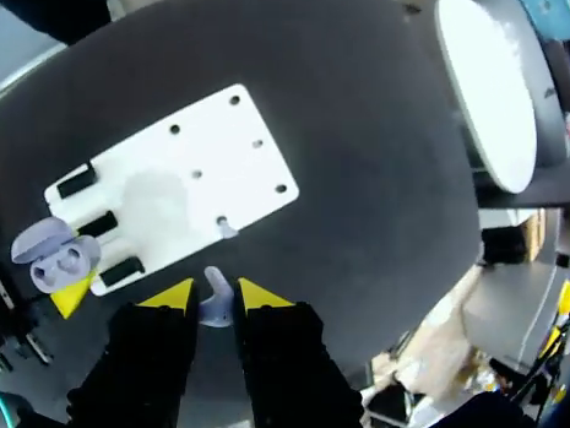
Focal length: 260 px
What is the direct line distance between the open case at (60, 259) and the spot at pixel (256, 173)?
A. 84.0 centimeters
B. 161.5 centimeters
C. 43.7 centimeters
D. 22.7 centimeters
D.
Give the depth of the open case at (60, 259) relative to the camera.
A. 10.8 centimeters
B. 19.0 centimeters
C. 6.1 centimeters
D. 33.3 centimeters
A.
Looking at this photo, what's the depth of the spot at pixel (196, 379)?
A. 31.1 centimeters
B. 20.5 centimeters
A.
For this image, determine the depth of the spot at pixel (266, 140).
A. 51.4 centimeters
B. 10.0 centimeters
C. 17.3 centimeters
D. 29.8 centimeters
D.
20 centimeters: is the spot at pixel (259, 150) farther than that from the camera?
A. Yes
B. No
A.
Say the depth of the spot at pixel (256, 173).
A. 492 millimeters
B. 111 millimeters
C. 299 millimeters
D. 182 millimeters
C.
